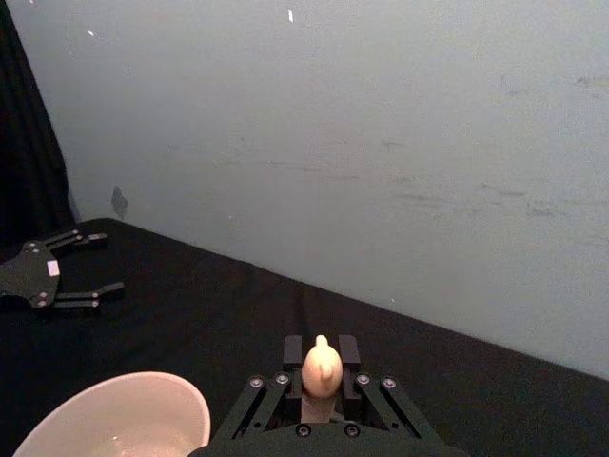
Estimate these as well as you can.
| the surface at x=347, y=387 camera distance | 14 centimeters |
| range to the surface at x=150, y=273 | 62 centimeters |
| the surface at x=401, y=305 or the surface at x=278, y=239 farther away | the surface at x=278, y=239 |
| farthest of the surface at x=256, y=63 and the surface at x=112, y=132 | the surface at x=112, y=132 |
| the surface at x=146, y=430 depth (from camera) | 32 centimeters |
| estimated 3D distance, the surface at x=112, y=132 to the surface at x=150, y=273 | 31 centimeters |
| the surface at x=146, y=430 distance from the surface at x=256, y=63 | 43 centimeters |
